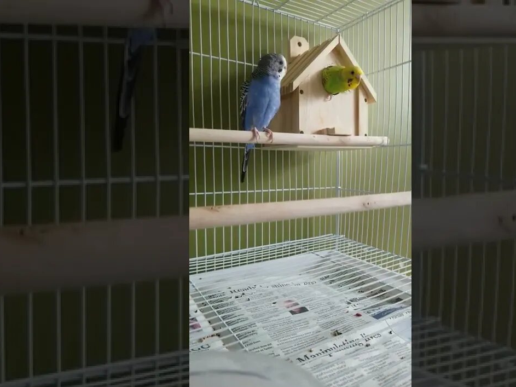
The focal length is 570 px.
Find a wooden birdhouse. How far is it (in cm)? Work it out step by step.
Location: (313, 97)
Endpoints: (295, 36), (340, 134)
Apparent size = sqrt((340 - 295)^2 + (134 - 36)^2) = 108 px
True size ≈ 15.7 cm
Depth = focal length * true size / apparent size = 570 * 15.7 / 108 = 82.9 cm
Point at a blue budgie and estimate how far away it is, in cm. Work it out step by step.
Location: (260, 99)
Endpoints: (239, 181), (273, 53)
Apparent size = sqrt((273 - 239)^2 + (181 - 53)^2) = 132 px
True size ≈ 18.4 cm
Depth = focal length * true size / apparent size = 570 * 18.4 / 132 = 79.5 cm
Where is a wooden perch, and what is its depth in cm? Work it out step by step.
Location: (291, 210)
Endpoints: (190, 219), (409, 197)
Apparent size = sqrt((409 - 190)^2 + (219 - 197)^2) = 220 px
True size ≈ 24.0 cm
Depth = focal length * true size / apparent size = 570 * 24.0 / 220 = 62.2 cm
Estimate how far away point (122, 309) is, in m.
0.26
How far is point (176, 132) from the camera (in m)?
0.25
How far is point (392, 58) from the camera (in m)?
0.91
